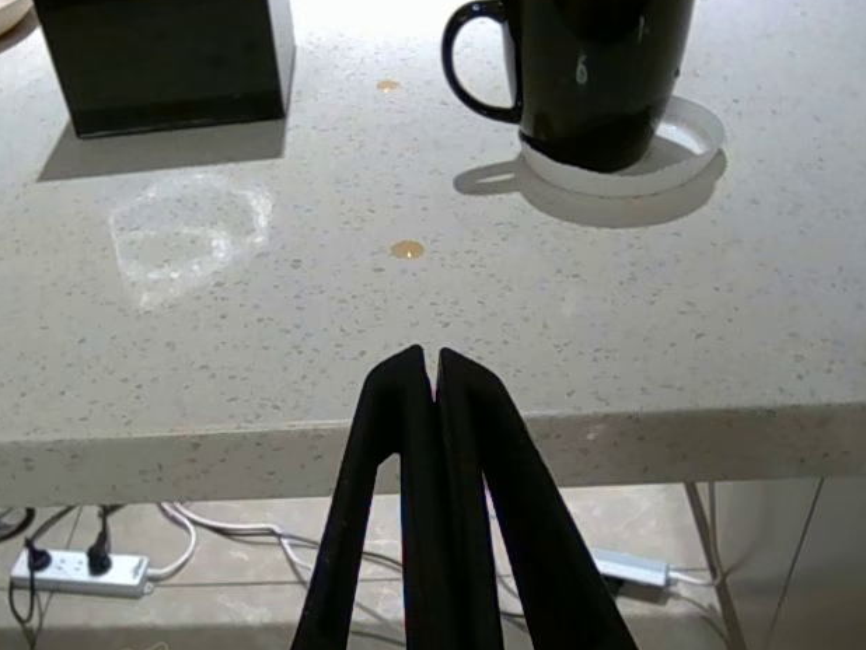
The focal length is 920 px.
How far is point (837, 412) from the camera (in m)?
0.326
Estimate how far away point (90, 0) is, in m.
0.484
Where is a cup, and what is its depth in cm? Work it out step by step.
Location: (597, 39)
Edges: (460, 10), (682, 62)
Span in pixels = sqrt((682 - 460)**2 + (62 - 10)**2) = 228 px
Actual span ~ 10.8 cm
Depth = focal length * actual span / span in pixels = 920 * 10.8 / 228 = 43.6 cm
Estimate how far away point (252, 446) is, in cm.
33.3
